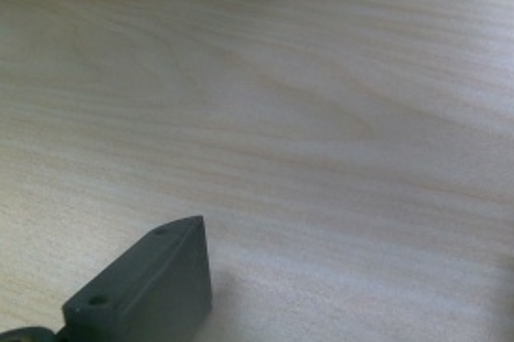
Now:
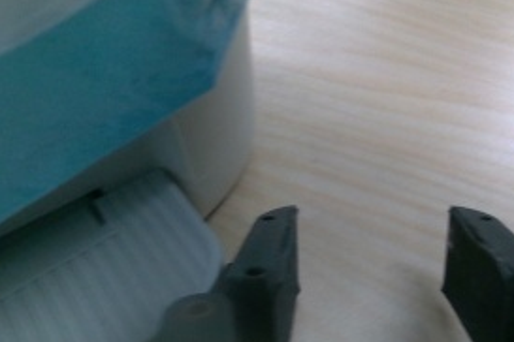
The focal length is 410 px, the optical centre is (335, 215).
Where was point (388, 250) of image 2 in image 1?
[433, 57]
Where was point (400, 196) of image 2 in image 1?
[434, 17]
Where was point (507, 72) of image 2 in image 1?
out of view
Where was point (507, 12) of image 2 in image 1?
out of view
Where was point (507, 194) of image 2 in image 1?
out of view
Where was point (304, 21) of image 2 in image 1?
out of view
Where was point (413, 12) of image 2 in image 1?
out of view
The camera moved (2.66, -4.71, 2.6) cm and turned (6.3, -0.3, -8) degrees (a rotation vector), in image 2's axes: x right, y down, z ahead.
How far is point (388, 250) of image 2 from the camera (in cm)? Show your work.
Match in image 1: (433, 57)
Lens distortion: small
With the camera's turn undone = (433, 57) rotated by (-6.3, 0.3, 8) degrees = (449, 121)
Parallax in y = 121 - 250 = -129 px
Pixels from centre = 121 - 215 = -94 px
Depth = (focal length * move down - pixels from centre * move ahead) / parallax = (410 * (-4.71) - (-94) * 2.6) / (-129) = (-1931.1 - (-244.4)) / (-129) = -1686.7 / (-129) = 13.1 cm
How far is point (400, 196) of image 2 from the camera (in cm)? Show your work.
Match in image 1: (434, 17)
Lens distortion: small
With the camera's turn undone = (434, 17) rotated by (-6.3, 0.3, 8) degrees = (454, 85)
Parallax in y = 85 - 196 = -111 px
Pixels from centre = 85 - 215 = -130 px
Depth = (focal length * move down - pixels from centre * move ahead) / parallax = (410 * (-4.71) - (-130) * 2.6) / (-111) = (-1931.1 - (-338)) / (-111) = -1593.1 / (-111) = 14.4 cm
